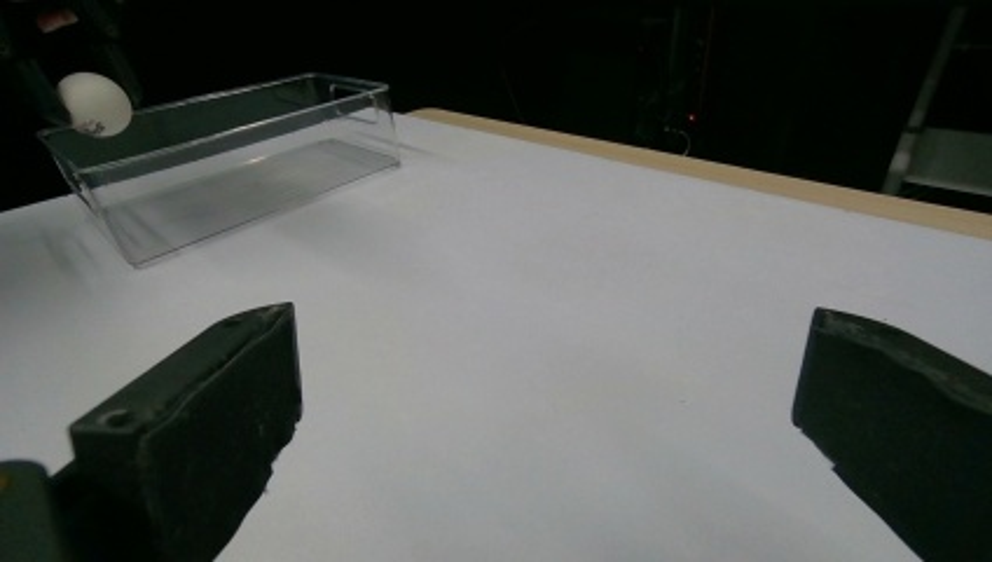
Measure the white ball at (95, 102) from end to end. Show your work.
Physical span ≈ 3.9 cm
Edges: (95, 73), (95, 134)
Span in the image = 134 − 73 = 61 px
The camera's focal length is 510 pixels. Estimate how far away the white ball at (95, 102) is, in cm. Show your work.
Depth = focal length × physical span ÷ span in the image = 510 × 3.9 ÷ 61 = 32.6 cm
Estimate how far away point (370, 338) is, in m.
0.291
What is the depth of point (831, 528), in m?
0.179
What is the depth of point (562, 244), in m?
0.364
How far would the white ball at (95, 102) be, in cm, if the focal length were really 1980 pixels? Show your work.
Depth = focal length × physical span ÷ span in the image = 1980 × 3.9 ÷ 61 = 126.6 cm
